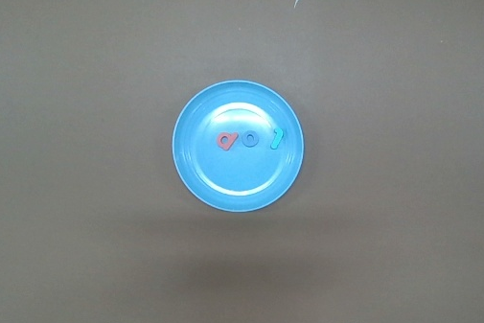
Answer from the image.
Input: Report the depth value at the blue plate at column 239, row 137. Answer in cm. Roughly is fine. Format: JSON
Output: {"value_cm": 58}
Input: How wide is the blue plate at column 239, row 137, so I know how far to open the claw? Answer in cm. Roughly is fine. Format: JSON
Output: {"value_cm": 20}
